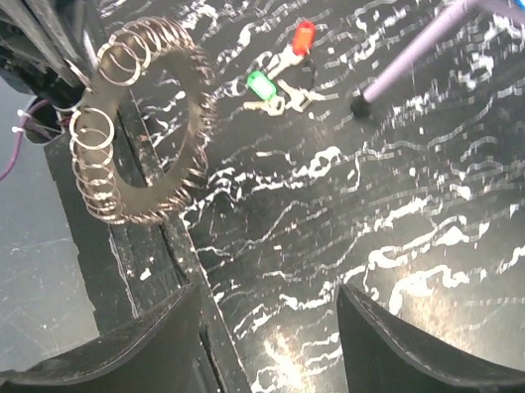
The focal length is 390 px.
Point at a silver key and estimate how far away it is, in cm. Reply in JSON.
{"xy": [282, 62], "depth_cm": 49.2}
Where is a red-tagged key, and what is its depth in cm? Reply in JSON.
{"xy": [306, 32], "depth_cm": 48.8}
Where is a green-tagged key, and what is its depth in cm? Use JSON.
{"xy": [264, 88], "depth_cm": 48.4}
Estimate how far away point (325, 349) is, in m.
0.40
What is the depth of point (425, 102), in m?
0.43
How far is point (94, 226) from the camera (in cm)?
50.9
